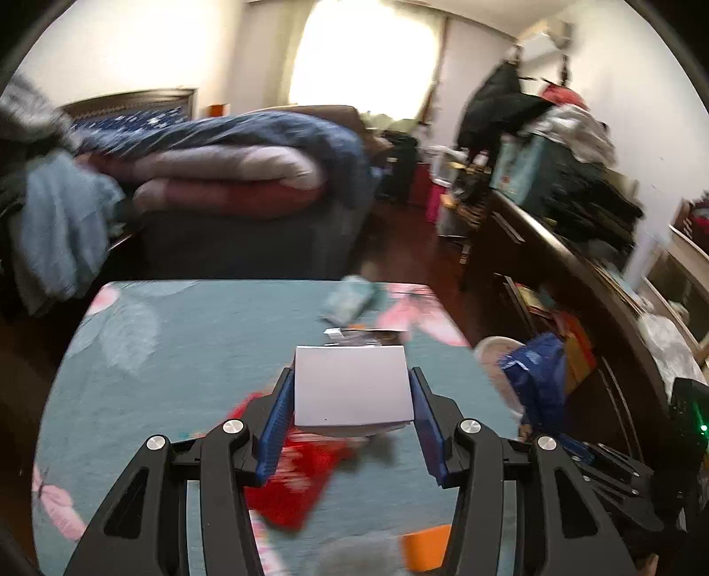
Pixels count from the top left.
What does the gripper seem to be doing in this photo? Holding a white box over a table
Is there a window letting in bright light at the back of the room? Yes, behind a curtain
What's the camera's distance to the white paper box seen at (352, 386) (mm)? 108
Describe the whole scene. Two black gripper fingers with blue pads hold a white box-like object above a teal table with pink flowers, where a red packet and a few other items lie. Behind the table is a bed piled with folded bedding, beneath a bright curtained window. Along the right side is a dark wooden cabinet heaped with clothes, with a blue bag near it.
